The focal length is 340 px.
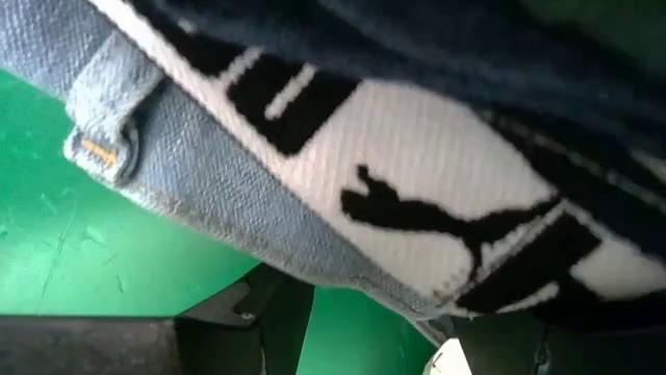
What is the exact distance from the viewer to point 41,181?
114mm

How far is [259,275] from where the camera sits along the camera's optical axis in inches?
2.93

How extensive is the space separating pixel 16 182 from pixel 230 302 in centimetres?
10.5

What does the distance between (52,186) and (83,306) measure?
0.139 ft

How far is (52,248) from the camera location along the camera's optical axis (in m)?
0.114

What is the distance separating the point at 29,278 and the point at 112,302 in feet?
0.096

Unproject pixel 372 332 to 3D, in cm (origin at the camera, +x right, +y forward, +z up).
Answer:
(1.3, 11.8, -5.0)

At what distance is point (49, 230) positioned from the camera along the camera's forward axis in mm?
114

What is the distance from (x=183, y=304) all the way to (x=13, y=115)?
86 mm

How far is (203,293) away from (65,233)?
0.052m

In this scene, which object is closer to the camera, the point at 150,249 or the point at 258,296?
the point at 258,296

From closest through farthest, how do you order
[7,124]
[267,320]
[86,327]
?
[86,327]
[267,320]
[7,124]

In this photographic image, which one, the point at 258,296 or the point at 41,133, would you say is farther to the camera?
the point at 41,133

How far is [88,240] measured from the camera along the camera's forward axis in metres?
0.115

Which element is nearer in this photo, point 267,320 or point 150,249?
point 267,320

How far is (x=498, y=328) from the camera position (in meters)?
0.069

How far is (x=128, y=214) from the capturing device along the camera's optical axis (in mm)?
115

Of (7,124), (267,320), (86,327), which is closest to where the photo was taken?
(86,327)

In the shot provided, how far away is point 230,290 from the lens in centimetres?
6.8

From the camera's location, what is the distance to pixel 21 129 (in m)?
0.113

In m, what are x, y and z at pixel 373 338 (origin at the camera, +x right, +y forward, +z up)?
(0.013, 0.118, -0.052)

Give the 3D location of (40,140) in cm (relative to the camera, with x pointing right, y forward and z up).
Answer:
(-10.1, 11.3, 1.7)

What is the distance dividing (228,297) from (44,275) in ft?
0.310
